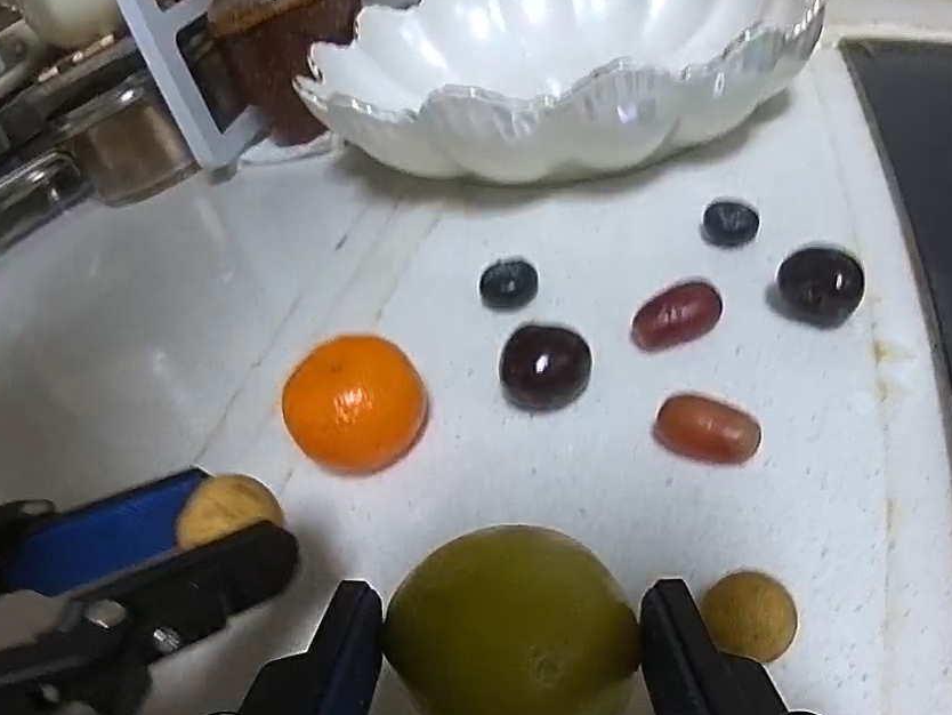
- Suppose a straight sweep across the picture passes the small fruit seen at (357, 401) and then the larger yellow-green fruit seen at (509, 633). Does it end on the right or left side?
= right
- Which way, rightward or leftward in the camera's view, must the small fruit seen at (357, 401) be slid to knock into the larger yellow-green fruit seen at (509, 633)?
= rightward
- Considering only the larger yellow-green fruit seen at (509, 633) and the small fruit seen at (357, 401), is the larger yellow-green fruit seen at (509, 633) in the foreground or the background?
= the foreground
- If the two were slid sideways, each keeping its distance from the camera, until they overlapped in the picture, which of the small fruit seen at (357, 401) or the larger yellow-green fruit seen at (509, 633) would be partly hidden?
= the small fruit
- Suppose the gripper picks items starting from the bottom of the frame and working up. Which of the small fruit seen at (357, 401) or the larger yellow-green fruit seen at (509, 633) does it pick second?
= the small fruit
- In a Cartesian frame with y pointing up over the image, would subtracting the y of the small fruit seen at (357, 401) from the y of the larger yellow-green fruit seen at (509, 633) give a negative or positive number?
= negative
